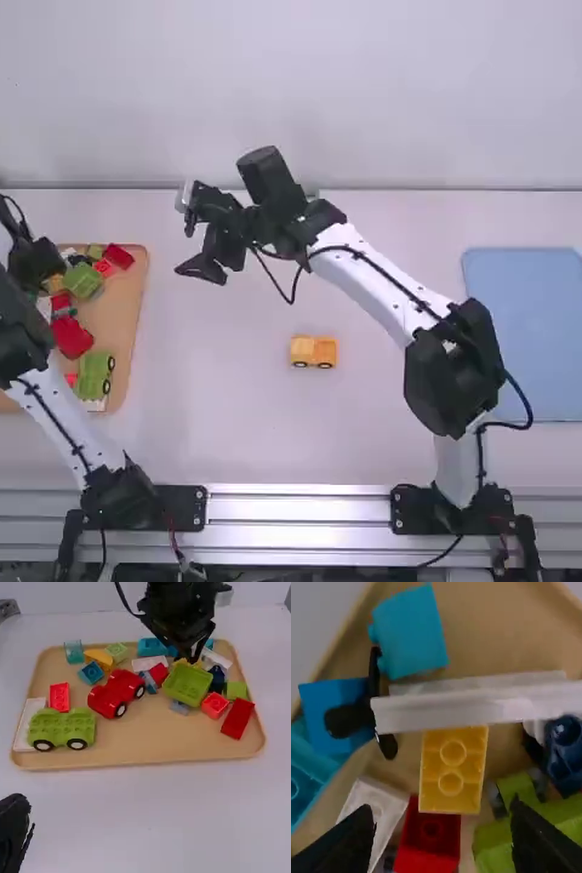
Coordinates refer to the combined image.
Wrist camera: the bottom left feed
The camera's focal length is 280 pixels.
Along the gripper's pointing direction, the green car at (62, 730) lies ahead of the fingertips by 28.4 centimetres.
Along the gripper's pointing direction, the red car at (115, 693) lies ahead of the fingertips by 34.2 centimetres.
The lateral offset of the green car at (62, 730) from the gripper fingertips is 14.8 centimetres left.
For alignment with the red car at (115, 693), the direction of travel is left.
